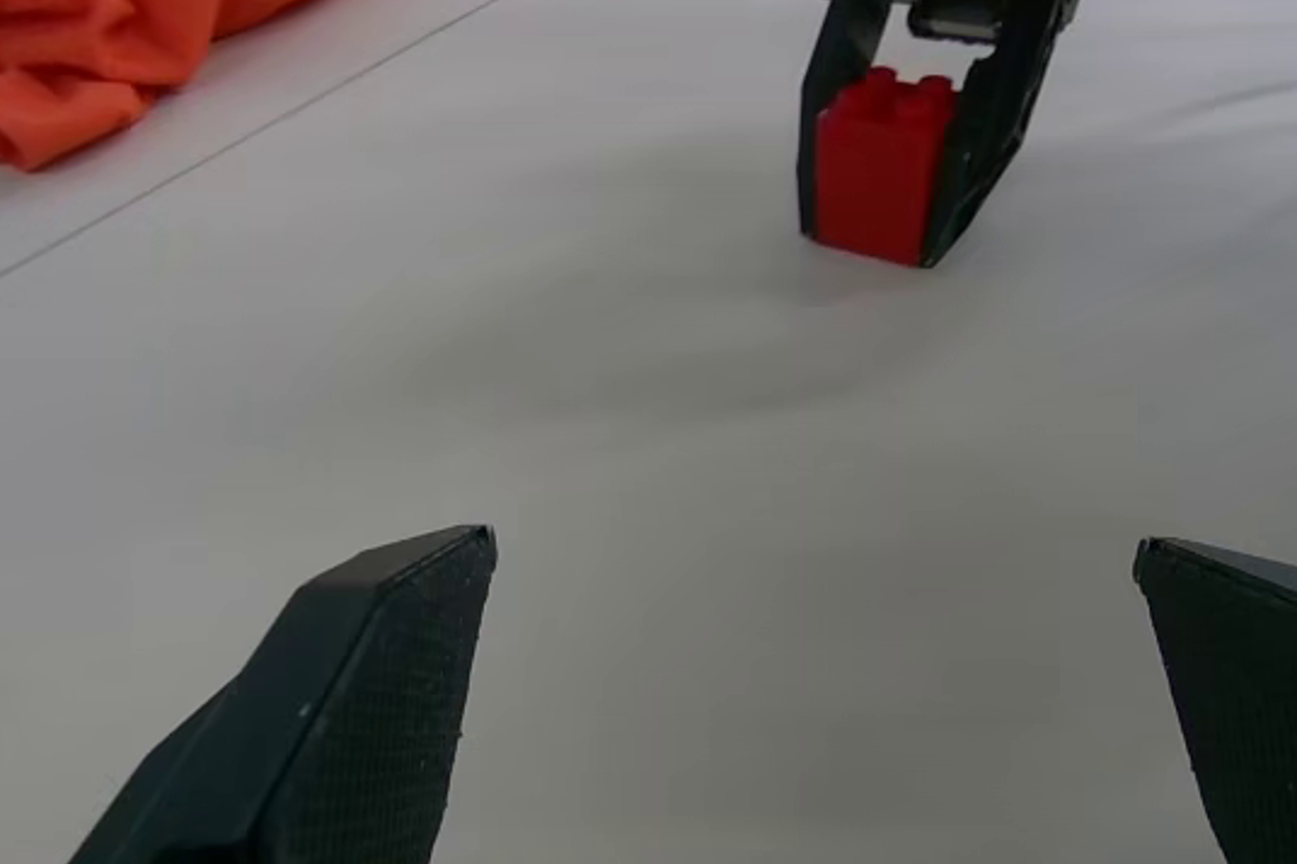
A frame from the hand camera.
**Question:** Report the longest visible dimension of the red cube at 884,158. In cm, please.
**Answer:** Around 4.9 cm.

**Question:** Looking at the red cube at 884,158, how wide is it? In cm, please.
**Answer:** Around 3.3 cm.

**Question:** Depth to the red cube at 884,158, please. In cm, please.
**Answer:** Around 25.5 cm.

